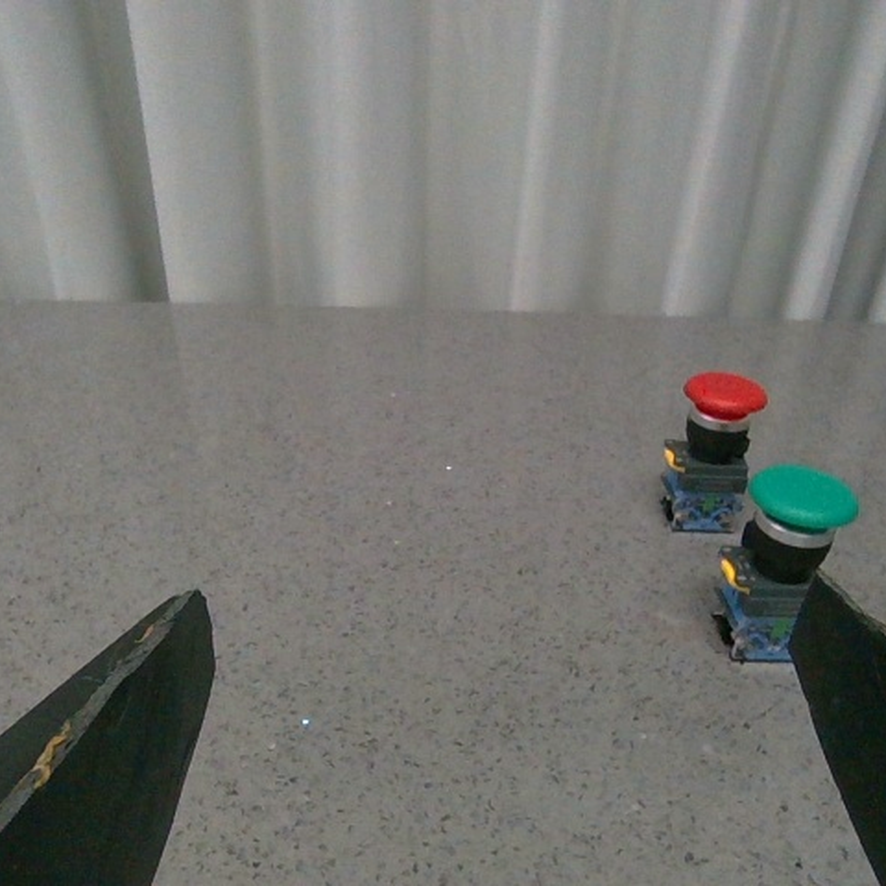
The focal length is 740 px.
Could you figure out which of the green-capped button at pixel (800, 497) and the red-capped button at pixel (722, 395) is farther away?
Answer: The red-capped button
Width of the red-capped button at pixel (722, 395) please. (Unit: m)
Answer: 0.037 meters
